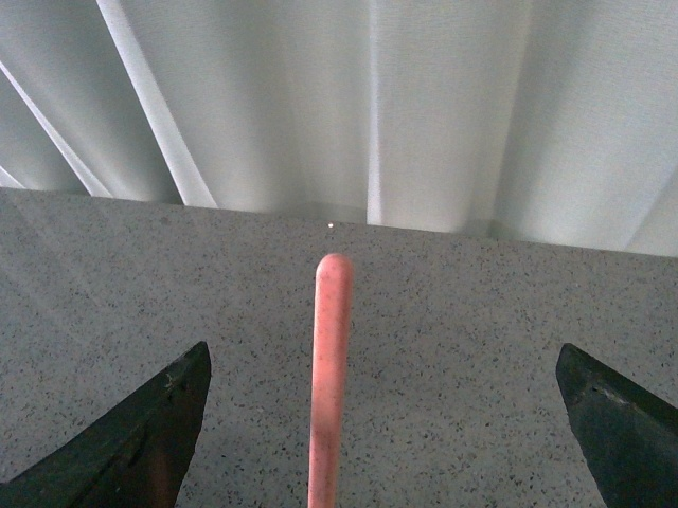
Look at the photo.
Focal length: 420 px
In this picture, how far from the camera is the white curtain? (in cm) 30.6 cm
